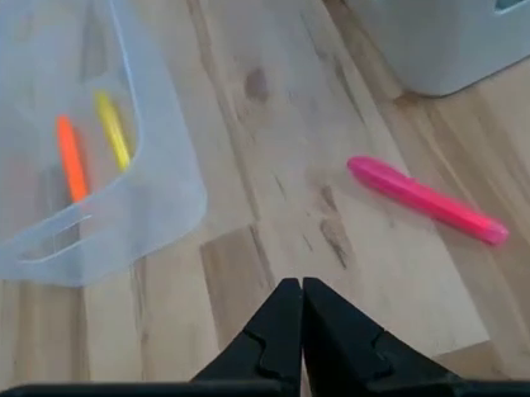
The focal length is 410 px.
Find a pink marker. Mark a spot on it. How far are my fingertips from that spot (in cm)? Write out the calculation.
Where the fingertips would meet: at (302, 294), depth ~ 10.9 cm
Pink marker: at (429, 201), depth ~ 21.2 cm
Forward = object depth - fingertip depth = 21.2 - 10.9 = 10.3 cm
Right of the fingertips ~ 7.5 cm
Down from the fingertips ~ -3.1 cm
Total distance = sqrt(forward**2 + right**2 + down**2) = sqrt(10.3**2 + 7.5**2 + (-3.1)**2) = 13.1 cm
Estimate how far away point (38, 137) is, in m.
0.354
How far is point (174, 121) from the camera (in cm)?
29.0
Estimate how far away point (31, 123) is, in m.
0.361
